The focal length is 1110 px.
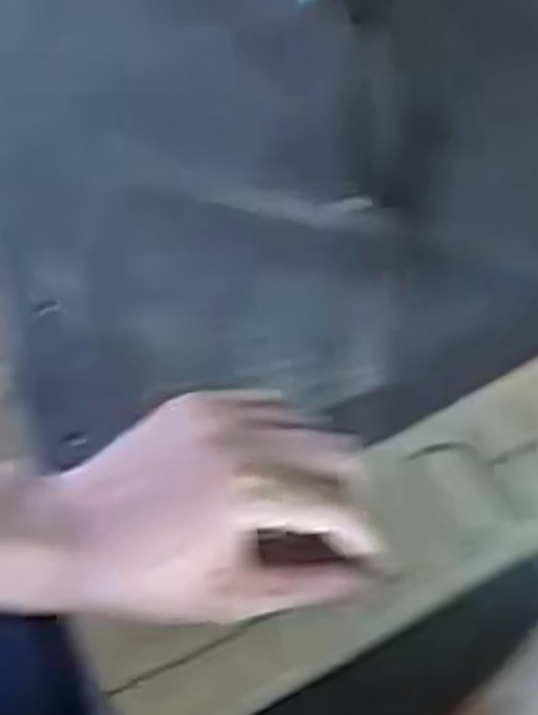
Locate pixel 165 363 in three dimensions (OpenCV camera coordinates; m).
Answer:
(-0.049, 0.004, 0.538)

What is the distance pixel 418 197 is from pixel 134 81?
162 mm

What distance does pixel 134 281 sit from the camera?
554 mm

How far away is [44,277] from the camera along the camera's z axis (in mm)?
554

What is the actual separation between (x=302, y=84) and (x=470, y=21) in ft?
0.295

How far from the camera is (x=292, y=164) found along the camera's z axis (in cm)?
56.3

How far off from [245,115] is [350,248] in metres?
0.087

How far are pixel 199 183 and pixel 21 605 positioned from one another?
23.9 cm

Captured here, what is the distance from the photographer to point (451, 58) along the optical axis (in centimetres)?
57.0

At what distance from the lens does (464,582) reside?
0.458 m

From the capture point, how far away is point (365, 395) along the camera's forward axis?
1.711 ft

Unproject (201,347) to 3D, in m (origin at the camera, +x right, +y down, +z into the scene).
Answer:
(-0.032, -0.003, 0.541)

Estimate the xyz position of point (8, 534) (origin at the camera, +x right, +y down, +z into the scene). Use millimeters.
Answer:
(-96, 66, 415)

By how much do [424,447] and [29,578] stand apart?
0.174 metres

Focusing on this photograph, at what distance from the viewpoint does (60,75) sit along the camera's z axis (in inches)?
24.51

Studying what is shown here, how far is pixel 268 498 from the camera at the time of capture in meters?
0.411

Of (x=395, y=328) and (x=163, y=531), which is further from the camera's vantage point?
(x=395, y=328)

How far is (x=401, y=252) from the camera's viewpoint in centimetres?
55.0

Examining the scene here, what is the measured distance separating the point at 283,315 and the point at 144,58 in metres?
0.163
